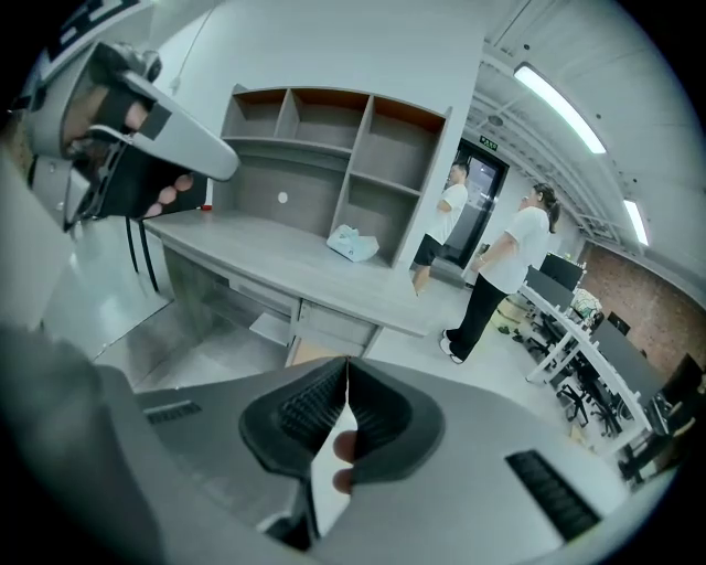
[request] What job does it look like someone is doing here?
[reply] Someone seems to be using hand-held grippers at a desk with shelves, perhaps to handle the light-coloured item lying on it.
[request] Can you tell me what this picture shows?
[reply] A wide-angle view over a dark gripper shows a grey desk with built-in shelves, a crumpled pale item on top, two people in white shirts, and office desks and chairs along a brick wall.
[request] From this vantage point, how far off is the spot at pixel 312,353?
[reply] 0.500 metres
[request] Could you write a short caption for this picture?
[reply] A fisheye gripper view of a desk with empty shelves in an office where two people stand nearby.
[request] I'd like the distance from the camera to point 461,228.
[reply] 2.956 metres
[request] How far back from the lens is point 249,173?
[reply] 0.650 metres
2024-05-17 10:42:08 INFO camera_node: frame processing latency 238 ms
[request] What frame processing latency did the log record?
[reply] 238 ms
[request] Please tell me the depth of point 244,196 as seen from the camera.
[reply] 0.706 metres
